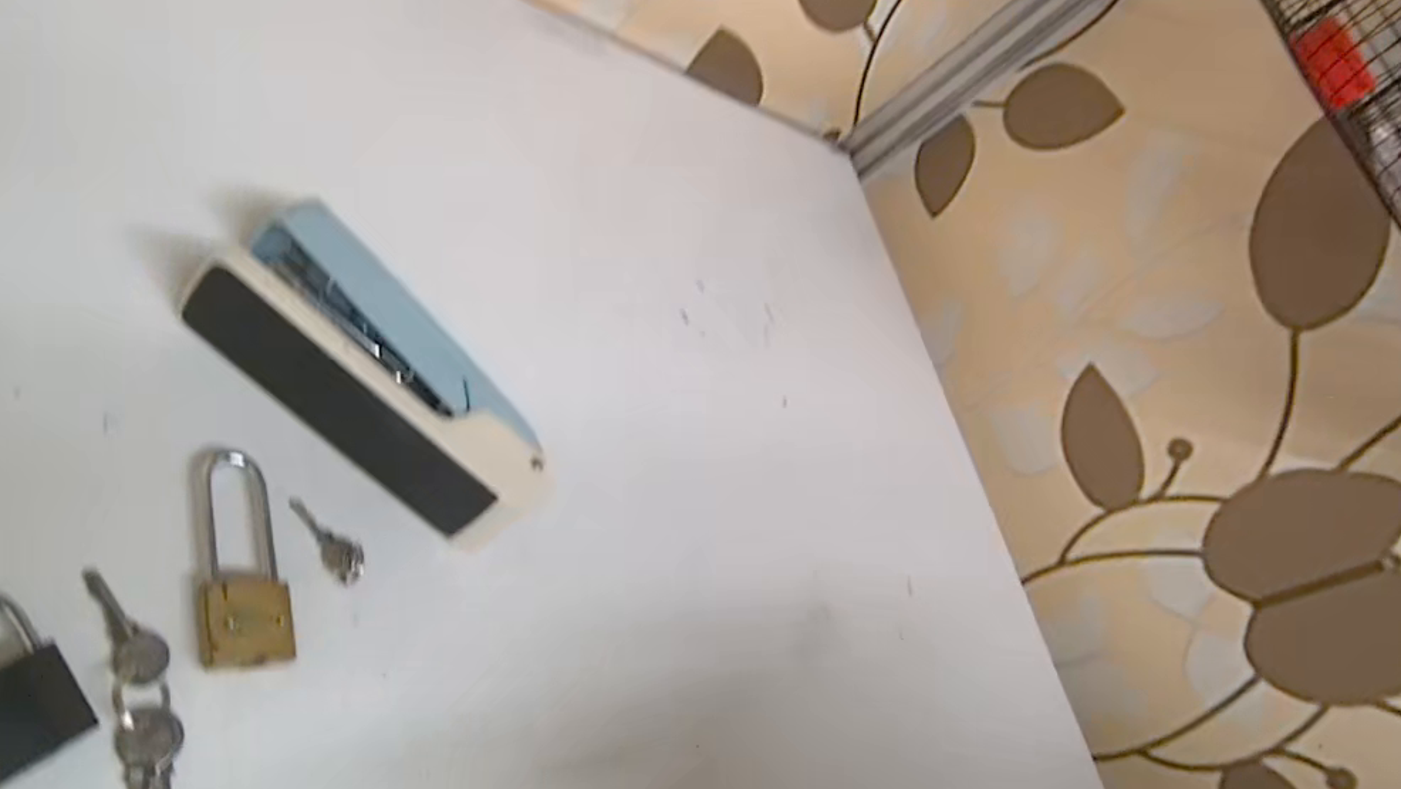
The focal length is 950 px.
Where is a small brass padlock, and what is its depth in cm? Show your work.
Position in the image: (243, 602)
Edges: (233, 449), (249, 665)
Size in pixels = sqrt((249 - 233)**2 + (665 - 449)**2) = 217 px
Actual size ~ 7.7 cm
Depth = focal length * actual size / size in pixels = 950 * 7.7 / 217 = 33.7 cm
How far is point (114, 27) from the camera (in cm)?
40.1
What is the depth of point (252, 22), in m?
0.455
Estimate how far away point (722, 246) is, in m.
0.657
